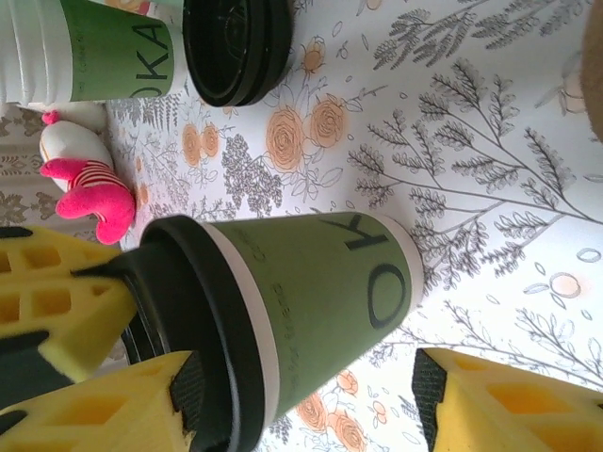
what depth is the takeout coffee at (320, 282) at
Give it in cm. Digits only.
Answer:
12.8
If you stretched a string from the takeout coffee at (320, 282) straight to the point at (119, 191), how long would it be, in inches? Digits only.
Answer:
18.1
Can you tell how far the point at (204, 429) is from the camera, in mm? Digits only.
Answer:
104
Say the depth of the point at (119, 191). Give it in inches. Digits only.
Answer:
19.7
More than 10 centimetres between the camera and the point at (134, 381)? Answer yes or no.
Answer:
No
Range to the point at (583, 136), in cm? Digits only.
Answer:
12.1
